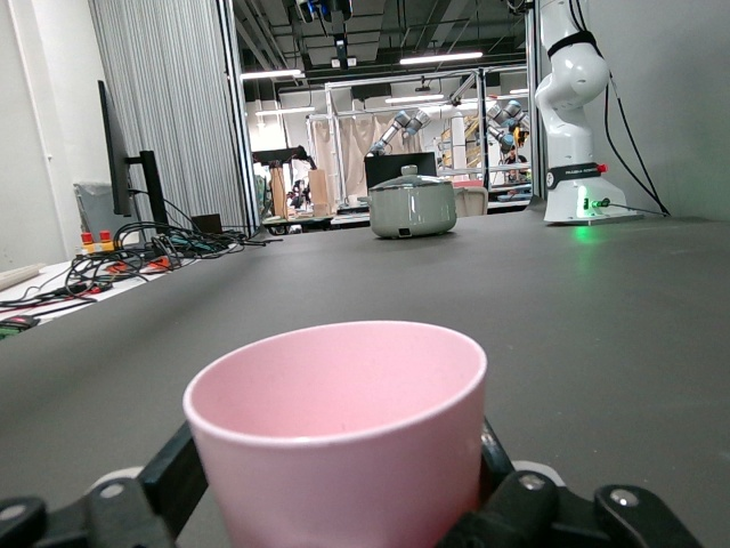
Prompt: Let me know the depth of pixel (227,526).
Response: 11.0 cm or so.

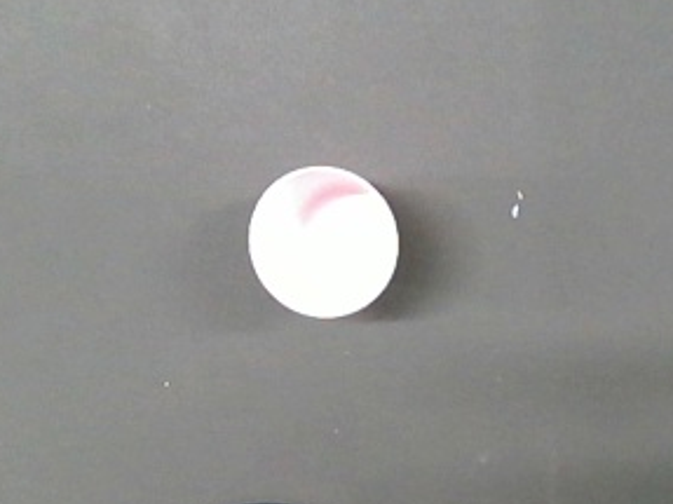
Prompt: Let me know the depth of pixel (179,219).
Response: 55.6 cm or so.

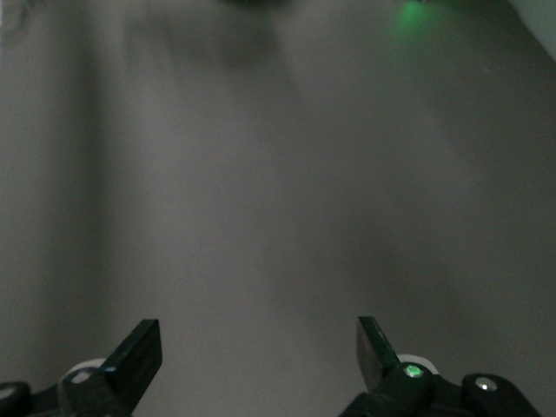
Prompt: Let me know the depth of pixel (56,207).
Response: 58.9 cm or so.

